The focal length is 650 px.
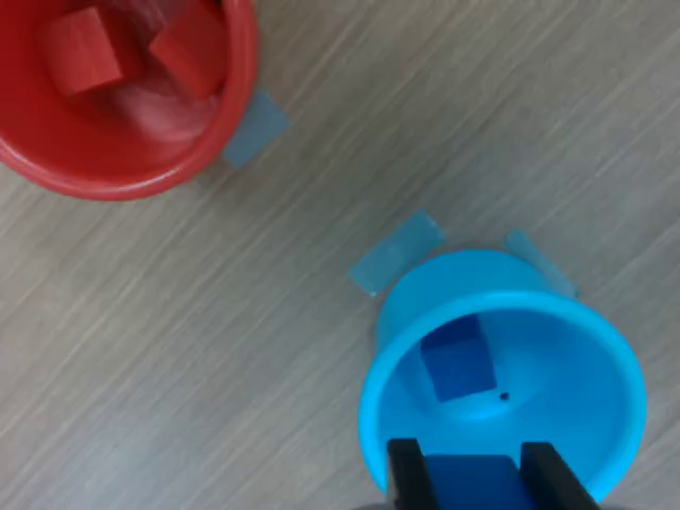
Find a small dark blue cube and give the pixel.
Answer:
(473, 488)

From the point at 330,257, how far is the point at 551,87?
4.52 inches

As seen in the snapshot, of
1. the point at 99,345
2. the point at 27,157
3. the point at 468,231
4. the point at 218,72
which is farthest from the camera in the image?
the point at 99,345

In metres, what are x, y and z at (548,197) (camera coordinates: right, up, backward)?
(0.089, 0.025, -0.277)

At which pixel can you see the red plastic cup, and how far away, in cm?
(139,175), 20.4 cm

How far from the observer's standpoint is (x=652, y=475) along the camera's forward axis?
0.321m

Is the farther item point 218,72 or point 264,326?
point 264,326

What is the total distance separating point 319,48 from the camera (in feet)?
0.851

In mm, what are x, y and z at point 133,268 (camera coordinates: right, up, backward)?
(-92, -5, -292)

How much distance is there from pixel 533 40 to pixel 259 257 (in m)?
0.144

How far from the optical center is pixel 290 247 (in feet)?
0.941

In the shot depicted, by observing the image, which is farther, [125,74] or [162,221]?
[162,221]

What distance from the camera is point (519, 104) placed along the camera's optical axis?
26.5 cm

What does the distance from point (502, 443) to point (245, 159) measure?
168 millimetres

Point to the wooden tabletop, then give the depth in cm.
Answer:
(214,320), 29.9 cm

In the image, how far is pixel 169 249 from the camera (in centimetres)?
28.8

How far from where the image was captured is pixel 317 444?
0.319 metres

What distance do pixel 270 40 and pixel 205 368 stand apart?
0.151m

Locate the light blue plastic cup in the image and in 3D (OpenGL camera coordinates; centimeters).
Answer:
(595, 426), at (9.7, -6.4, -24.8)

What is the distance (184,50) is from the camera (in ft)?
0.753

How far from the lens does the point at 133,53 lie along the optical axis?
24.7 centimetres
